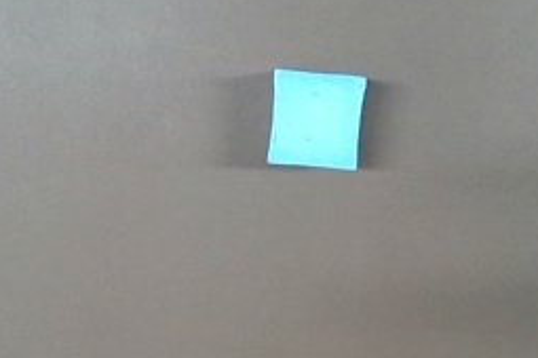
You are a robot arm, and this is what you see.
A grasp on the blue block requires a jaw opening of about 0.059 m.
